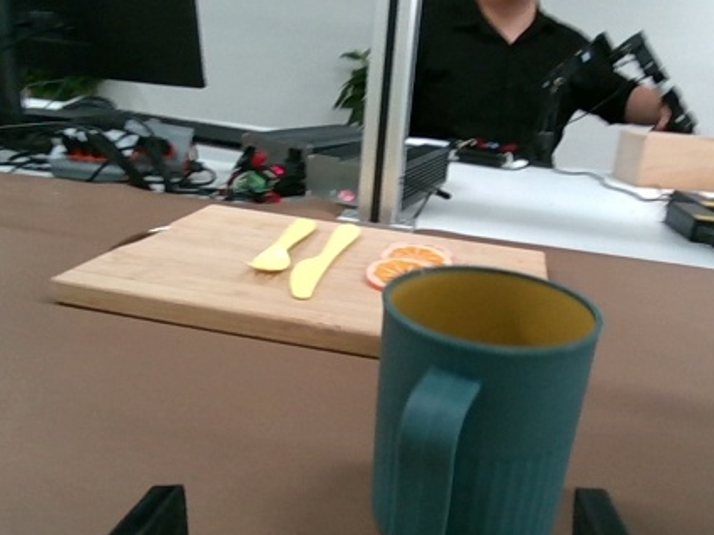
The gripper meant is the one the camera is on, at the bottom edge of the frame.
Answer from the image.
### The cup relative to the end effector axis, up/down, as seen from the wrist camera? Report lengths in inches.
0.4 up

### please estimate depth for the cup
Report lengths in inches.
8.3

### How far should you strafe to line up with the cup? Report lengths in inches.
1.3 right

